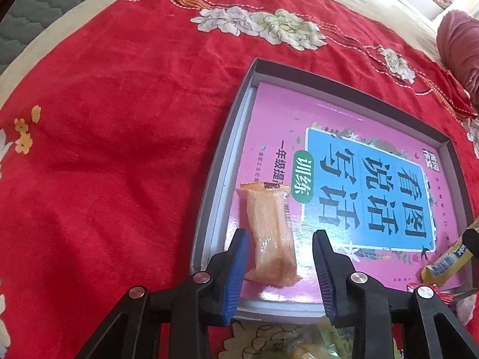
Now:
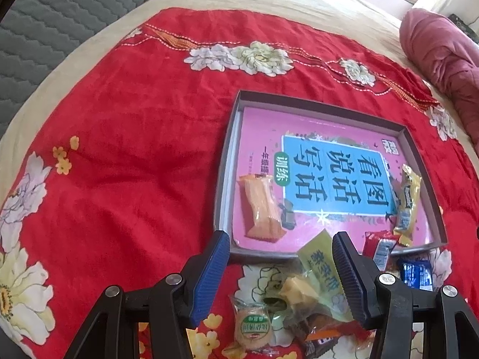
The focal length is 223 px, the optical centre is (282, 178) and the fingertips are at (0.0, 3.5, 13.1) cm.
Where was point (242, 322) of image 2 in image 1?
out of view
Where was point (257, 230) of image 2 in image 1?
[260, 272]
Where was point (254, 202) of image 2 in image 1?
[260, 227]
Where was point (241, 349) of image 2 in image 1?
out of view
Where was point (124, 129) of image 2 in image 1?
[94, 97]
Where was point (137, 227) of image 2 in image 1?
[87, 244]
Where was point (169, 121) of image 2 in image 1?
[153, 90]
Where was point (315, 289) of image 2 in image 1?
out of view
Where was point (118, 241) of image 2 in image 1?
[62, 260]
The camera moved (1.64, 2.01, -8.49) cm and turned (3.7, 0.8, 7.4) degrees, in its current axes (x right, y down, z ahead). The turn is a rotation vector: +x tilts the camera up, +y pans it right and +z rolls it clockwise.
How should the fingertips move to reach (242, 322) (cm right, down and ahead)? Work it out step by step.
Same point in image 1: out of view, so can't triangulate
Estimated depth ≈ 15.8 cm
Right of the camera ≈ -3.5 cm
Down from the camera ≈ 12.3 cm
From the fingertips = (right, down, depth) - fingertips = (-3.5, 12.3, 15.8) - (0.0, 3.5, 13.1) = (-3.5, 8.8, 2.7) cm
If I closed now, would that point be between the fingertips? no
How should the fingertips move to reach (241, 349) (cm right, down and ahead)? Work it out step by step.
Same point in image 1: out of view, so can't triangulate
Estimated depth ≈ 15.6 cm
Right of the camera ≈ -3.8 cm
Down from the camera ≈ 15.6 cm
From the fingertips = (right, down, depth) - fingertips = (-3.8, 15.6, 15.6) - (0.0, 3.5, 13.1) = (-3.8, 12.1, 2.5) cm
If I closed now, would that point be between the fingertips? no
